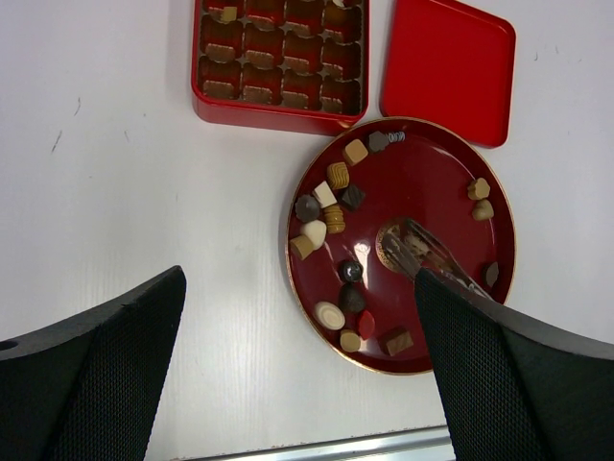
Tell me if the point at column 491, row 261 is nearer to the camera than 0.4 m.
no
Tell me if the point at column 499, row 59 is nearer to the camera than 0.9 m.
yes
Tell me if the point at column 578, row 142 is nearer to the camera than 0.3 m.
no
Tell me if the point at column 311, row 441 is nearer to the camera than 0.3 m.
no
